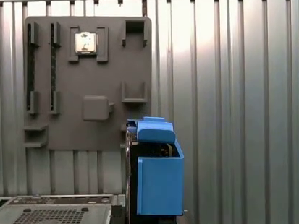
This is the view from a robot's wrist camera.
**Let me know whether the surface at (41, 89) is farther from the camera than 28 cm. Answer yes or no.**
yes

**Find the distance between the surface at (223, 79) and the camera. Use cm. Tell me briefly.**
I'd say 48.2 cm.

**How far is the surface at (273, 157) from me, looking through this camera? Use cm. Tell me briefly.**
The depth is 48.9 cm.

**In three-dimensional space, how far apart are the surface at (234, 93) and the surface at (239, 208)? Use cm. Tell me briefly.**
Close to 19.2 cm.

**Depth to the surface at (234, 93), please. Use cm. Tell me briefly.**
The camera is 48.4 cm from the surface at (234, 93).

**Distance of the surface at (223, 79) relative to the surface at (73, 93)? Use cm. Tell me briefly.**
I'd say 24.9 cm.

